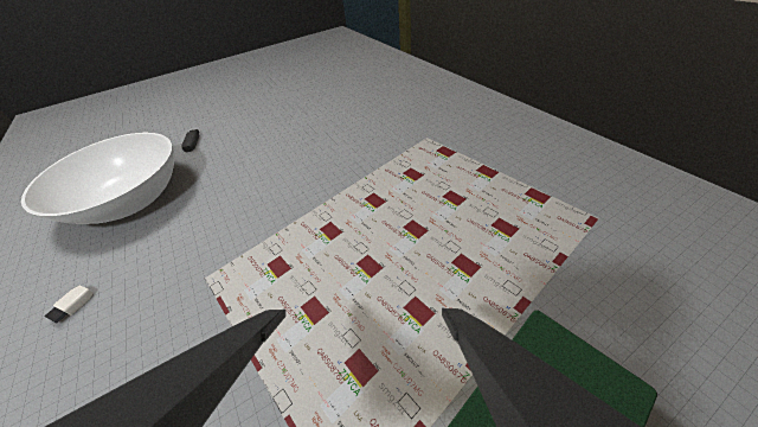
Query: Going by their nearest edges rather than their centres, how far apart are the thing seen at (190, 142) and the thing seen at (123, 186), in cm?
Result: 3.5
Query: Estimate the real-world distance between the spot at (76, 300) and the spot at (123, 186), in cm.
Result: 16.8
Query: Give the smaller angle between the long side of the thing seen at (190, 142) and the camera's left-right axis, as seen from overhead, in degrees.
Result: 77
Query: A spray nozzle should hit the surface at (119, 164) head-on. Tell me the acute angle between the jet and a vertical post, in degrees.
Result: 49
